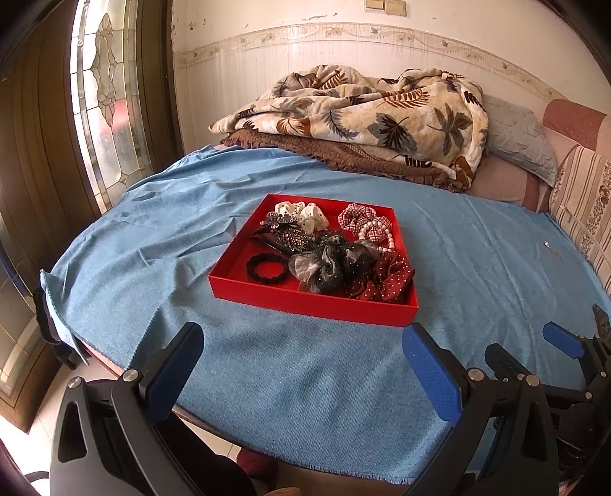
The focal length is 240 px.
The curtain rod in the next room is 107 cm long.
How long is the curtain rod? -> 107 cm
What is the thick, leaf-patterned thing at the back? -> A folded blanket
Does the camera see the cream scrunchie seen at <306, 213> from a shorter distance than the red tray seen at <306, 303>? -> no
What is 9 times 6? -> 54
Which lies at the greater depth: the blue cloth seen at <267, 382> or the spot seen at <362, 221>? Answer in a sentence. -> That's the spot seen at <362, 221>.
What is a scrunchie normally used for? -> It is used to tie back and hold hair.
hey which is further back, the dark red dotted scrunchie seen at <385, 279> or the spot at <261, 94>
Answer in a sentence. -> It would be the spot at <261, 94>.
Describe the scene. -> A red tray of hair accessories sits on a blue cloth spread over a bed. Behind it are a folded patterned blanket and some pillows, with a decorative glass panel to the left. Black gripper parts with blue pads show at the bottom and right.
